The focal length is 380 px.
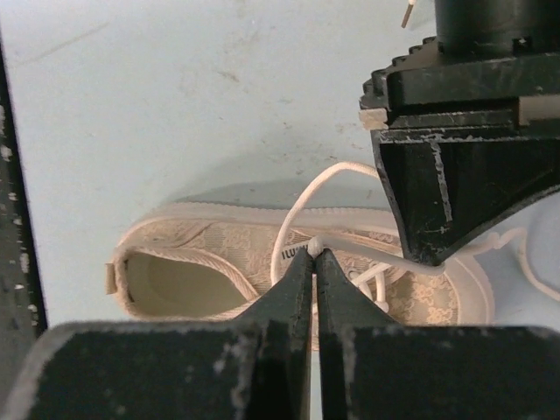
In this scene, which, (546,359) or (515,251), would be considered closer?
(546,359)

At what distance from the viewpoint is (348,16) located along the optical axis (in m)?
0.26

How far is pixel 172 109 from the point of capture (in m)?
0.28

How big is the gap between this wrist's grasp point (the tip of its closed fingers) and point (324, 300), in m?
0.06

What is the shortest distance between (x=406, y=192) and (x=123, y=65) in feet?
0.73

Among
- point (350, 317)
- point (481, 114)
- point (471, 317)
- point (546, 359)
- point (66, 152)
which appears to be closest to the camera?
point (546, 359)

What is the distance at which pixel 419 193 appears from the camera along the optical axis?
155 millimetres

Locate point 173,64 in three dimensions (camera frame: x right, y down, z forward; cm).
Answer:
(-7.4, -10.3, 27.2)

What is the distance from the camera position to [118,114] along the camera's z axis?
277 millimetres

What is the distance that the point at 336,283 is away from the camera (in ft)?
0.34

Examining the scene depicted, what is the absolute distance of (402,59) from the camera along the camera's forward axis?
12.6 cm

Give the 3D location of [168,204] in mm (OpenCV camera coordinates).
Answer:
(-77, -4, 270)

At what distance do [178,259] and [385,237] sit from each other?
12.2cm

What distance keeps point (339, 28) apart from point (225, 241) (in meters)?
0.17

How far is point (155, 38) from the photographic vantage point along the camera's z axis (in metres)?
0.27

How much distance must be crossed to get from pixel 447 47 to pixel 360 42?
0.17 metres

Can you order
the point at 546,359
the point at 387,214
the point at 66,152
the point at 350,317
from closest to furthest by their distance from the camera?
the point at 546,359
the point at 350,317
the point at 387,214
the point at 66,152

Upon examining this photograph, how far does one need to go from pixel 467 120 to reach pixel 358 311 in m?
0.07

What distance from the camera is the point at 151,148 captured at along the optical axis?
27.8 centimetres

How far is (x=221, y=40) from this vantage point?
26.9 centimetres

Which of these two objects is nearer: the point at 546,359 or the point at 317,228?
the point at 546,359

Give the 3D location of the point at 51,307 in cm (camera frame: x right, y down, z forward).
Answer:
(-16.5, 7.1, 28.9)

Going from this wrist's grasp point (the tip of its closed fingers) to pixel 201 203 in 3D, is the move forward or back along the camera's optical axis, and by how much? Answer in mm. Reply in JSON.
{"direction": "forward", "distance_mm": 119}

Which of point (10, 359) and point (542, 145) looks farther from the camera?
point (10, 359)

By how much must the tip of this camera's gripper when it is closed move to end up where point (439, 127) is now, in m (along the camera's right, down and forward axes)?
(0.039, -0.045, -0.030)

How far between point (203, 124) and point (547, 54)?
224mm

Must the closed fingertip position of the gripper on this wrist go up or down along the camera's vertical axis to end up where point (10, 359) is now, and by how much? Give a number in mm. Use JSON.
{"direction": "down", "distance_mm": 91}
